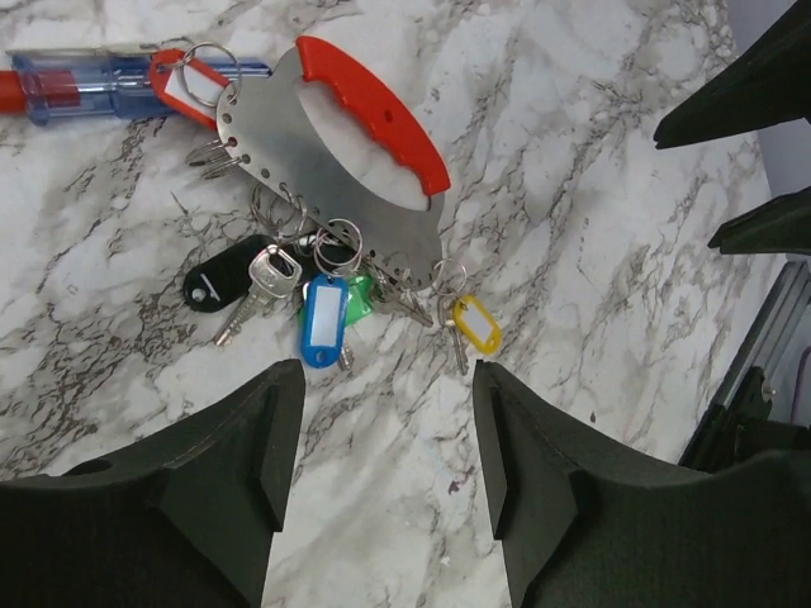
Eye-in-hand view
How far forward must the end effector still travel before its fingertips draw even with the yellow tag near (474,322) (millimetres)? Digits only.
118
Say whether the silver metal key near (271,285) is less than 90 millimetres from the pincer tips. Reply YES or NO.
NO.
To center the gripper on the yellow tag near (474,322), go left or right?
right
